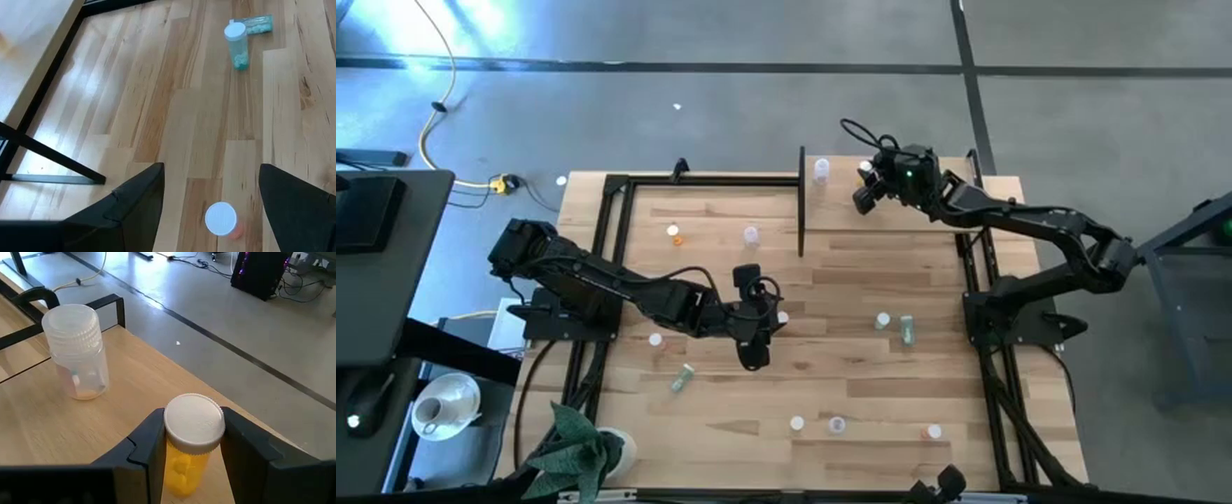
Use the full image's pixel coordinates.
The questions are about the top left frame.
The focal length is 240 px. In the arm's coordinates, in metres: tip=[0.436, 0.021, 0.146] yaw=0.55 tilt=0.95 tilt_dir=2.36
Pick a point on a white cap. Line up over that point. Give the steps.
White cap: at (220, 219)
Spot straight below the gripper: (254, 232)
Error right in the picture ≈ -0.021 m
Error up in the picture ≈ 0.001 m
Picture right, in the arm's axes = (cos(yaw), sin(yaw)) = (cos(0.55), sin(0.55)) = (0.853, 0.523)
Picture up, in the arm's axes = (-sin(yaw), cos(yaw)) = (-0.523, 0.853)
Move = error right × picture right + error up × picture up = -0.021 × (0.853, 0.523) + 0.001 × (-0.523, 0.853) = (-0.018, -0.010) m
Target = tip + move = (0.436, 0.021) + (-0.018, -0.010) = (0.418, 0.011) m
Distance to move = √((-0.018)² + (-0.010)²) = 0.021 m
Lined up before the move (within 0.02 m)? 0.021 ≥ 0.02, so no
